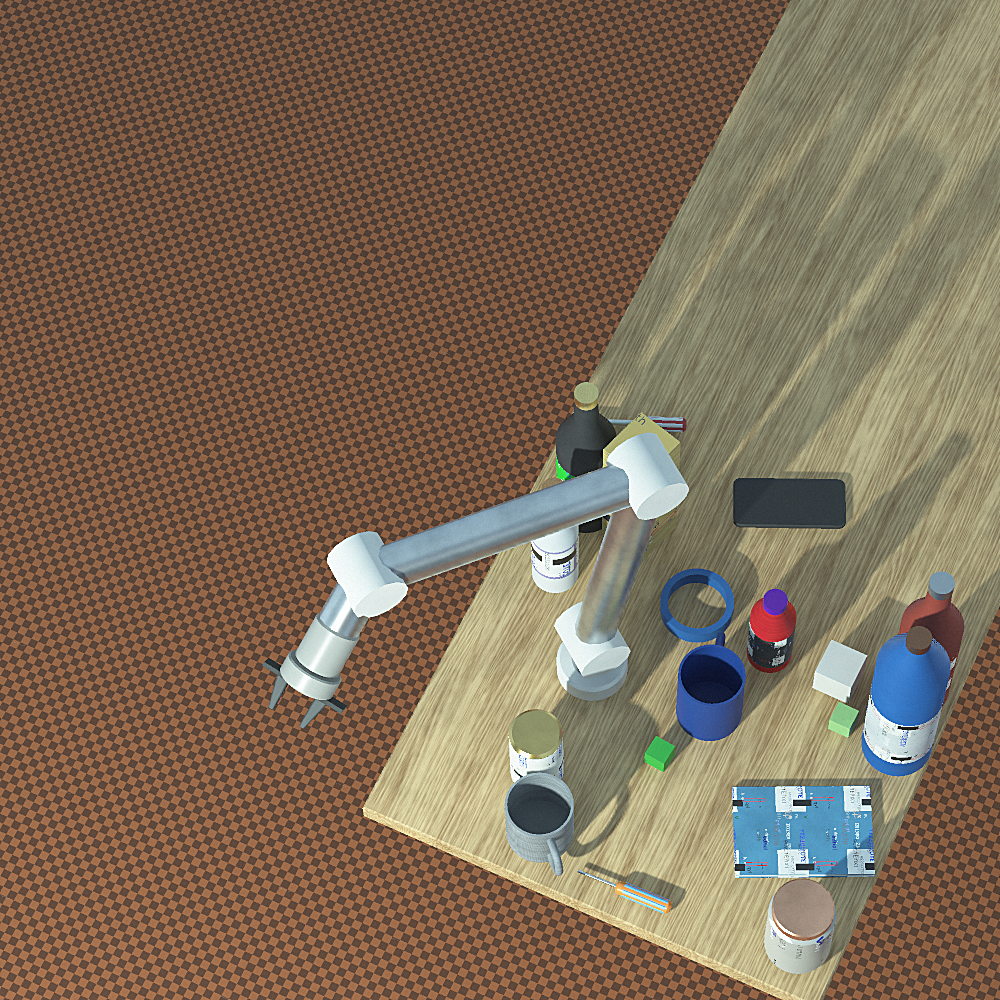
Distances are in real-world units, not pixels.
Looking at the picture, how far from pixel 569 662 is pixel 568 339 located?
1398 millimetres

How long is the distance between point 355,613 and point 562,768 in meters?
0.436

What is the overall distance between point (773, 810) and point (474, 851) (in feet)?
1.220

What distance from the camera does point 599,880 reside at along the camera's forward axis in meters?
3.940

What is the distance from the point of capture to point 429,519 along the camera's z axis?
5215 millimetres

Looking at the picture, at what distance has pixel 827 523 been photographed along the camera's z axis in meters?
4.162

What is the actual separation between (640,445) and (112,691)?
65.11 inches

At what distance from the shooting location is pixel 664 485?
3.645 meters

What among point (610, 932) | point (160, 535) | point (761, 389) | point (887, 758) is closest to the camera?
point (887, 758)

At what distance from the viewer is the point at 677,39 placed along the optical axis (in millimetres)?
5642

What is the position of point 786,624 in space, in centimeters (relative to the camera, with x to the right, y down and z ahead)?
(35.3, 15.3, 397.5)

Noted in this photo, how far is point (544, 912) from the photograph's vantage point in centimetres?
489.9

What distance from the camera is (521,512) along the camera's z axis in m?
3.672

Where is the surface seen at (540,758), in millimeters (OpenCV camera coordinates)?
(49, 312, 3900)

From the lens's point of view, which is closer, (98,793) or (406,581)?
(406,581)

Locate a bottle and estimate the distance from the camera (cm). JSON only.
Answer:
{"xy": [771, 632], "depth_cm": 397.6}

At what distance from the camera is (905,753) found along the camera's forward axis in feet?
12.932

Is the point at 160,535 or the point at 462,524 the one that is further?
the point at 160,535

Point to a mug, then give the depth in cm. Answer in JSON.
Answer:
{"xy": [540, 819], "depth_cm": 398.6}
